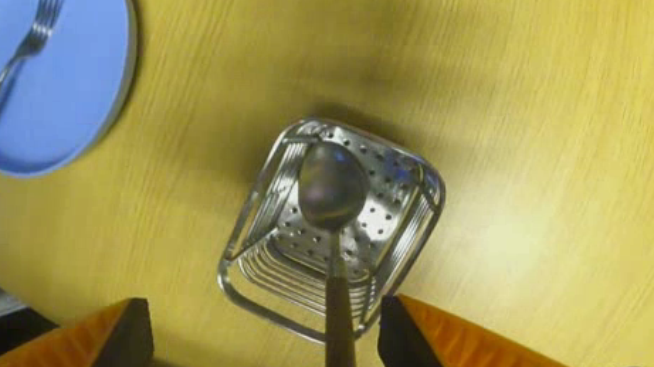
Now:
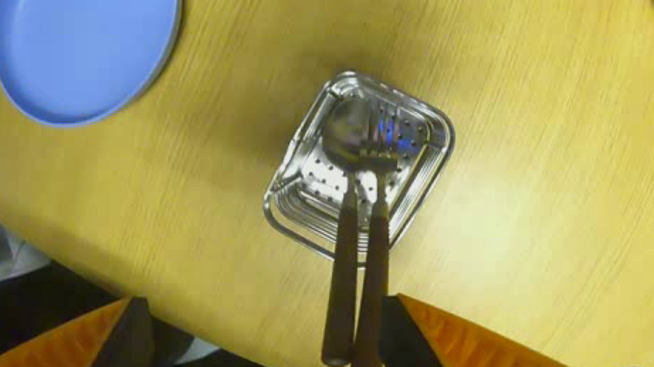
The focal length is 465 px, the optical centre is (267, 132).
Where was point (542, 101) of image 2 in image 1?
[557, 122]
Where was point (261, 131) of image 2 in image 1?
[235, 173]
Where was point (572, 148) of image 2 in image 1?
[593, 174]
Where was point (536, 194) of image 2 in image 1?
[555, 230]
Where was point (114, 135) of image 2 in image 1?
[79, 180]
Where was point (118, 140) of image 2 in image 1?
[84, 186]
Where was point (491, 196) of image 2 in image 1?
[503, 236]
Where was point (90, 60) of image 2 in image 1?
[49, 99]
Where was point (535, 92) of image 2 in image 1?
[549, 113]
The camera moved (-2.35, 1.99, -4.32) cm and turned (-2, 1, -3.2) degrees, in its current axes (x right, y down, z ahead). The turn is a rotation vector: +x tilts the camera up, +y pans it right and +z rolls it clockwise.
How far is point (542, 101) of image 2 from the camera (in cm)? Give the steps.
In image 1: (557, 122)
Lens distortion: too large to triangulate
Depth: about 29.4 cm
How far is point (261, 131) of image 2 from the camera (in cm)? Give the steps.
In image 1: (235, 173)
Lens distortion: small
With the camera's turn undone = (235, 173) rotated by (2, -1, 3.2) degrees = (225, 155)
Parallax in x = 225 - 261 = -36 px
Pixels from centre = 225 - 267 = -42 px
Depth = (focal length * move right - pixels from centre * move ahead) / parallax = (465 * (-2.35) - (-42) * (-4.32)) / (-36) = (-1092.75 - 181.44) / (-36) = -1274.19 / (-36) = 35.4 cm
